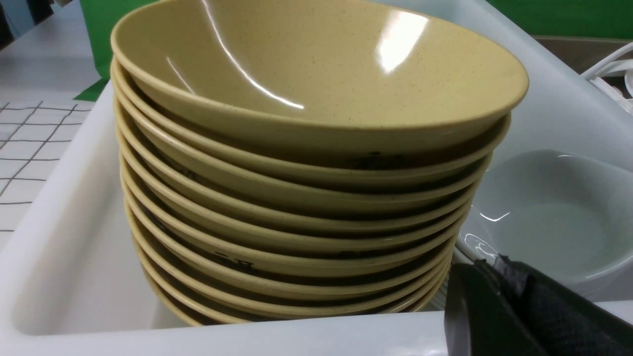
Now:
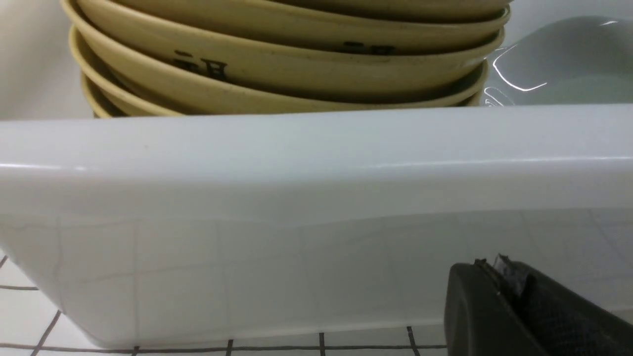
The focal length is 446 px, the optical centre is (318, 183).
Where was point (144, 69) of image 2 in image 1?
[191, 261]
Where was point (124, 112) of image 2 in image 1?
[170, 276]
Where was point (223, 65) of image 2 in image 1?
[251, 264]
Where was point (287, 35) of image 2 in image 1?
[298, 249]
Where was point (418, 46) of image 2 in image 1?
[395, 247]
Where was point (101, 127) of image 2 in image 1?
[170, 339]
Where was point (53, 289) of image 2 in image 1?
out of view
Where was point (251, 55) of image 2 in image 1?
[272, 262]
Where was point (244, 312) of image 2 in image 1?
out of view
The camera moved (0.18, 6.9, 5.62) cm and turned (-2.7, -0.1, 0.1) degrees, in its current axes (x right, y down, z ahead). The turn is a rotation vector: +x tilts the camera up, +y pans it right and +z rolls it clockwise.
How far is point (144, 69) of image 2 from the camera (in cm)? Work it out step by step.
Same point in image 1: (191, 261)
Lens distortion: small
Corrected for the turn = (191, 261) rotated by (2.7, 0.1, -0.1) degrees = (193, 240)
Shift in y = 240 - 69 = 171 px
Pixels from centre = 240 - 183 = 57 px
Depth = (focal length * move down - pixels from centre * move ahead) / shift = (446 * 6.9 - 57 * 5.62) / 171 = (3077.4 - 320.34) / 171 = 2757.06 / 171 = 16.1 cm
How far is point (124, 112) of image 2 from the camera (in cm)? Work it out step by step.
Same point in image 1: (170, 276)
Lens distortion: small
Corrected for the turn = (170, 276) rotated by (2.7, 0.1, -0.1) degrees = (172, 254)
Shift in y = 254 - 112 = 142 px
Pixels from centre = 254 - 183 = 71 px
Depth = (focal length * move down - pixels from centre * move ahead) / shift = (446 * 6.9 - 71 * 5.62) / 142 = (3077.4 - 399.02) / 142 = 2678.38 / 142 = 18.9 cm
